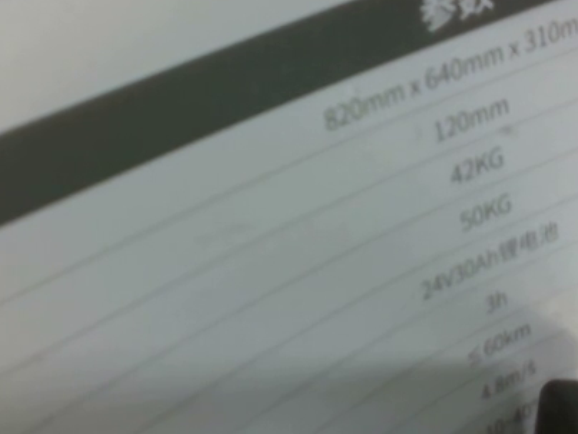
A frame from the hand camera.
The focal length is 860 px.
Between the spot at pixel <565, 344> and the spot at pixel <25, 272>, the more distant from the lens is the spot at pixel <565, 344>.
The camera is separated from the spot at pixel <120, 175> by 85 millimeters.
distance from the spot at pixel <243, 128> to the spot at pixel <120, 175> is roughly 14 millimeters
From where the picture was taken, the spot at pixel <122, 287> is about 86 millimeters away.
